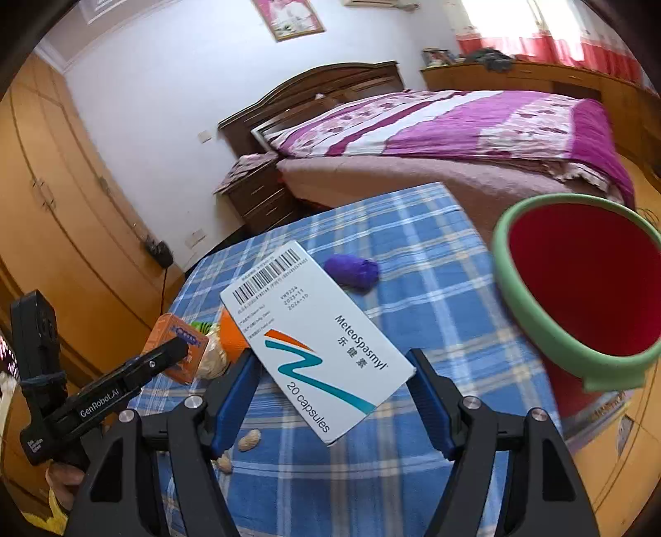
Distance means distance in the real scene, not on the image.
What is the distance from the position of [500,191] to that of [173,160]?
2060 millimetres

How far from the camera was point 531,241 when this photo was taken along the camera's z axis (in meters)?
0.25

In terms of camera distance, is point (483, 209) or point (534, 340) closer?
point (534, 340)

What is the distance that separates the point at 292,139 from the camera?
1617 millimetres

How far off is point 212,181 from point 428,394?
2113 millimetres

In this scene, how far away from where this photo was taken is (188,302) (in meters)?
0.45

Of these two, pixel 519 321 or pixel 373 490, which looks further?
pixel 519 321

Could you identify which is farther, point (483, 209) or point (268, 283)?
point (483, 209)

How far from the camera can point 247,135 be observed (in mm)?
1699

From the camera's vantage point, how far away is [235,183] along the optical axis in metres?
1.57

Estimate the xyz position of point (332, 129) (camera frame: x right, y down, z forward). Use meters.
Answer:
(0.005, -1.111, 1.546)

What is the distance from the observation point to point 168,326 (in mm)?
179

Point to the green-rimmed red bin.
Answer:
(578, 289)

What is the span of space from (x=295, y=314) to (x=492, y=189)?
67.3 cm

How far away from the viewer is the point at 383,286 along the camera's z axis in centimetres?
27.6

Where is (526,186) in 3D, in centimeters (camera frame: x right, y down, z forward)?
(48.2, -24.9, 45.5)

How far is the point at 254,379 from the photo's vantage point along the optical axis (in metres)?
0.10

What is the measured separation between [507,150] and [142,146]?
220.6 centimetres
